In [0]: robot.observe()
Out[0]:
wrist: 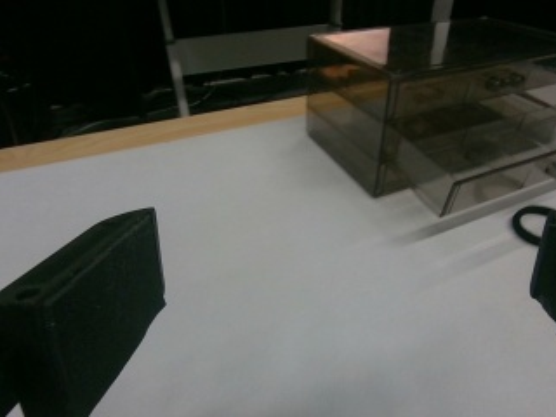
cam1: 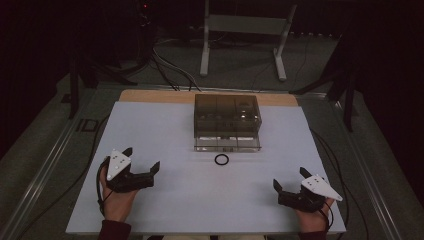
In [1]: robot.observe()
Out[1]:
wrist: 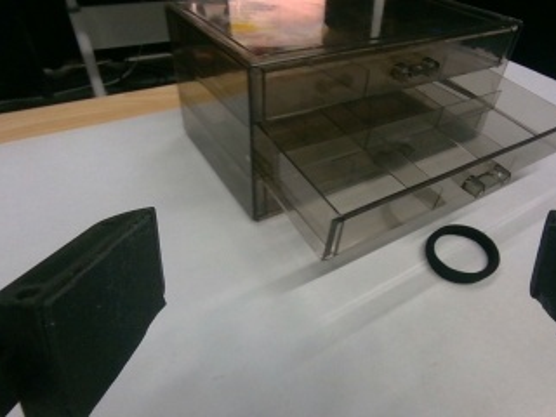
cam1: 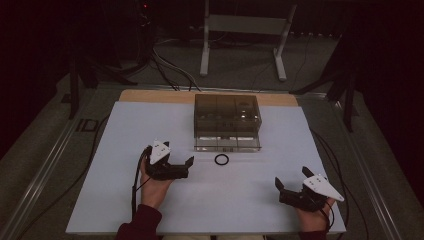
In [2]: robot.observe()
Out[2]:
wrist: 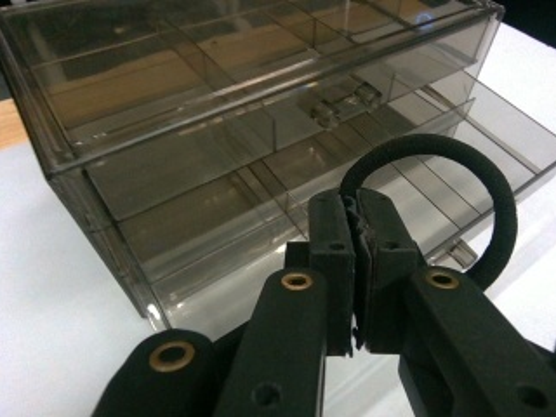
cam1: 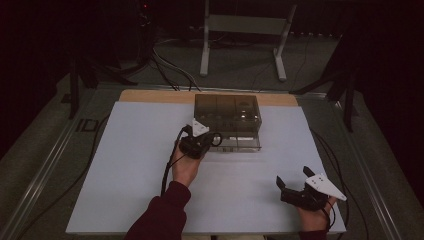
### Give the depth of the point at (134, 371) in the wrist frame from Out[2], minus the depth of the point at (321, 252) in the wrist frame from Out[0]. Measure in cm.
-21.9

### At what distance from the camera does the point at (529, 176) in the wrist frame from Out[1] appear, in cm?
29.8

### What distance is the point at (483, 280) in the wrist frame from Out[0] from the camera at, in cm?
24.5

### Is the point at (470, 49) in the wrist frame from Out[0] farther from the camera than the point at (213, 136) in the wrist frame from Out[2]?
Yes.

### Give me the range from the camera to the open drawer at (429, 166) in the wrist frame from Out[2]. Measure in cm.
26.4

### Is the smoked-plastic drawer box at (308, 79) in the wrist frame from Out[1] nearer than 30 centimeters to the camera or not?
Yes.

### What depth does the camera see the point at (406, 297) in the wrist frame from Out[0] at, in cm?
23.8

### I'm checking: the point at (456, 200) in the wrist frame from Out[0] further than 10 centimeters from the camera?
Yes.

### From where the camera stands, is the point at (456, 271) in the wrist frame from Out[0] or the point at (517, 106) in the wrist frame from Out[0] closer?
point at (456, 271) in the wrist frame from Out[0]

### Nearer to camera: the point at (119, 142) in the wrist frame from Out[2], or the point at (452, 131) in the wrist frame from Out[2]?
point at (119, 142) in the wrist frame from Out[2]

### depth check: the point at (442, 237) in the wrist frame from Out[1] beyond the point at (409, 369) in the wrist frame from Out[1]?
Yes.

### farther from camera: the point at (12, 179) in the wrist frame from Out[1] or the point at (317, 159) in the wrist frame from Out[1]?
point at (12, 179) in the wrist frame from Out[1]

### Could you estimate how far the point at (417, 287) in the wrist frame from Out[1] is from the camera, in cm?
21.4

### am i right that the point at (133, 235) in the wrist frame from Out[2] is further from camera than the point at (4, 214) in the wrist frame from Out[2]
No.

